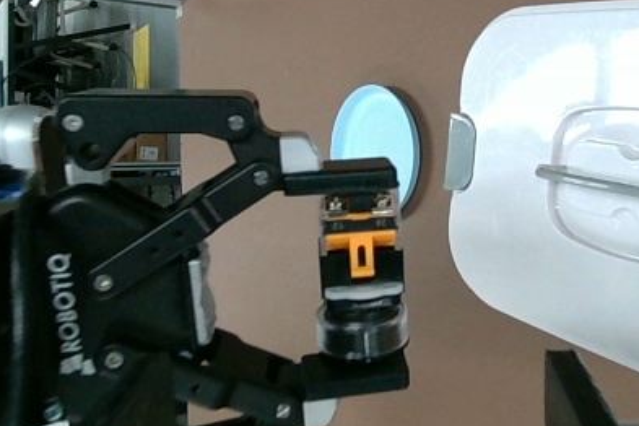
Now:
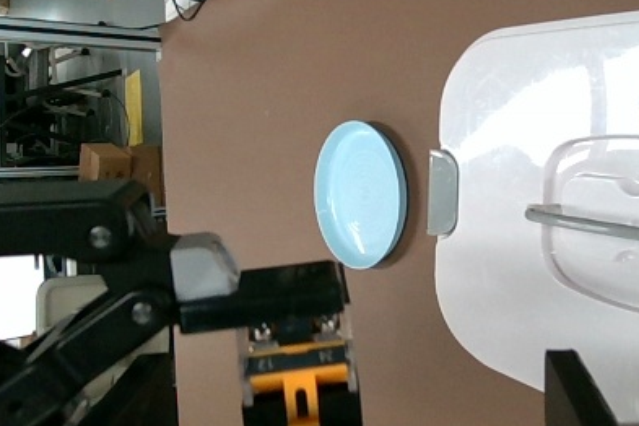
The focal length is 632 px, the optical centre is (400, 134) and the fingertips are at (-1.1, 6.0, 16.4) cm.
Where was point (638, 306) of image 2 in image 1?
[627, 255]
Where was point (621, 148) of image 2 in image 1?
[624, 119]
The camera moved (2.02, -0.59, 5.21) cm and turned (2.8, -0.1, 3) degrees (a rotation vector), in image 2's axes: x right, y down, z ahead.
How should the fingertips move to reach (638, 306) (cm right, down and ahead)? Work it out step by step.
Same point in image 1: (627, 255)
Lens distortion: small
Without the rotation = (627, 255) rotated by (-2.8, 0.1, -3) degrees = (637, 275)
Disparity in y = 275 - 306 = -31 px
Pixels from centre = 275 - 134 = 141 px
Depth = (focal length × move down - pixels from centre × move ahead) / disparity = (632 × (-0.59) - 141 × 5.21) / (-31) = (-372.88 - 734.61) / (-31) = -1107.49 / (-31) = 35.7 cm
Right of the camera = (x - centre x) × depth / focal length = (638 - 400) × 35.7 / 632 = 13.4 cm
Down from the camera = (y - centre y) × depth / focal length = (306 - 134) × 35.7 / 632 = 9.7 cm
From the fingertips = (right, down, depth) - fingertips = (13.4, 9.7, 35.7) - (-1.1, 6.0, 16.4) = (14.5, 3.7, 19.3) cm
Between the fingers? no
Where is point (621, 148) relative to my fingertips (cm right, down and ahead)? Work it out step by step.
Same point in image 1: (624, 119)
Lens distortion: small, but there's too little parallax to triangulate reliably
Depth ≈ 35.8 cm
Right of the camera = (x - centre x) × depth / focal length = (621 - 400) × 35.8 / 632 = 12.5 cm
Down from the camera = (y - centre y) × depth / focal length = (148 - 134) × 35.8 / 632 = 0.8 cm
From the fingertips = (right, down, depth) - fingertips = (12.5, 0.8, 35.8) - (-1.1, 6.0, 16.4) = (13.6, -5.2, 19.4) cm
Between the fingers? no
